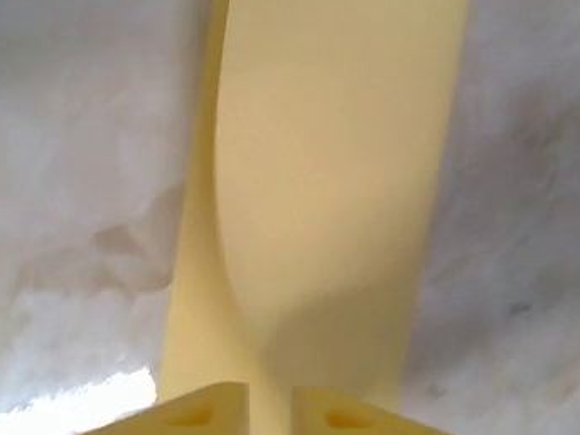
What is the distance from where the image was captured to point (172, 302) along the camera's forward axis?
17.9 cm

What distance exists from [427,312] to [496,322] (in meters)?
0.043

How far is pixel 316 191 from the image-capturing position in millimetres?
196

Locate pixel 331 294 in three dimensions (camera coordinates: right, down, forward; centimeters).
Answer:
(1.3, 2.4, 21.0)

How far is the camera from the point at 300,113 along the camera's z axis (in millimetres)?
186

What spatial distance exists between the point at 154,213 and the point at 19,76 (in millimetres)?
47

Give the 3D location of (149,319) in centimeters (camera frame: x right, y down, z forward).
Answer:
(-3.7, 2.7, 17.5)

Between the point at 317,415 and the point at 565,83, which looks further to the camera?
the point at 565,83

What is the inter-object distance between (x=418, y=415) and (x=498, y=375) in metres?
0.046

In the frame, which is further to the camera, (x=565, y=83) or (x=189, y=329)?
(x=565, y=83)

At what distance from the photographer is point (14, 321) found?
0.154m

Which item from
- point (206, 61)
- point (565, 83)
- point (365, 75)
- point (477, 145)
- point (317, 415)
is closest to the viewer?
point (317, 415)

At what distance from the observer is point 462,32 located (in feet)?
0.729

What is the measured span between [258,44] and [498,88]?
10.8cm

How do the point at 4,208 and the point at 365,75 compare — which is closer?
the point at 4,208

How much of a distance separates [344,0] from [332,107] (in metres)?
0.030

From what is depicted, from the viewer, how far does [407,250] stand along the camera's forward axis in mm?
228

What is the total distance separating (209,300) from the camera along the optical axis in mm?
185

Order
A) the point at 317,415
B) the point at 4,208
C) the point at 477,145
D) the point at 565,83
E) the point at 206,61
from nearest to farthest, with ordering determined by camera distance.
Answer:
the point at 317,415 < the point at 4,208 < the point at 206,61 < the point at 477,145 < the point at 565,83

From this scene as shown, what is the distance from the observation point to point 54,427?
166 millimetres

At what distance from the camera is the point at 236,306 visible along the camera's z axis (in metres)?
0.191

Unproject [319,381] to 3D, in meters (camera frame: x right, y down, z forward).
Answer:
(0.009, 0.052, 0.215)

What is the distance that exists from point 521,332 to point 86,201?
7.72 inches
